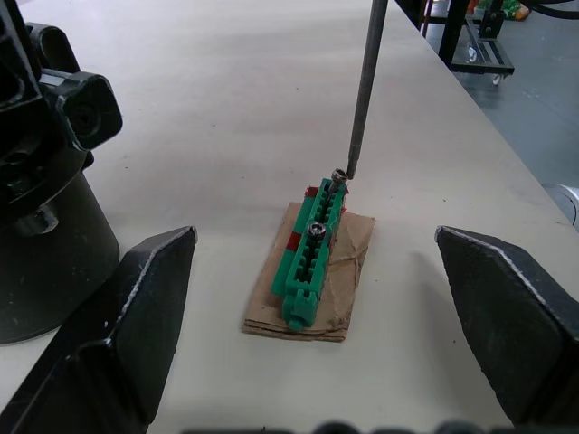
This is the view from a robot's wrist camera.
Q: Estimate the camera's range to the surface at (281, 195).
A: approximately 13.1 centimeters
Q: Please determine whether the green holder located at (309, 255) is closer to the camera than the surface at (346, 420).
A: no
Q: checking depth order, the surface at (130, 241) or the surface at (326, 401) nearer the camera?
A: the surface at (326, 401)
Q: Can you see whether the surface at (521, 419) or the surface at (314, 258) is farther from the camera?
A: the surface at (314, 258)
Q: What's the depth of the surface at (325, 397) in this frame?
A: approximately 8.0 centimeters
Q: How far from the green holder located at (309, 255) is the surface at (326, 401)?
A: approximately 3.7 centimeters
